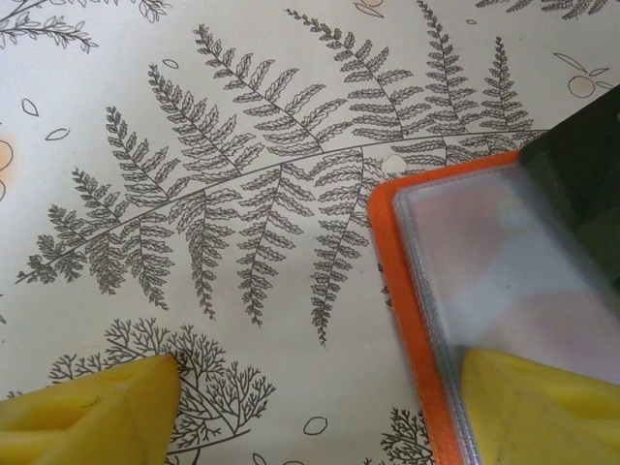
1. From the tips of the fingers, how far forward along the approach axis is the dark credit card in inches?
Approx. 0.8 inches.
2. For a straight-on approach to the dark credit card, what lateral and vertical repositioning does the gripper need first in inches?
The move is 2.4 inches right and 1.9 inches up.
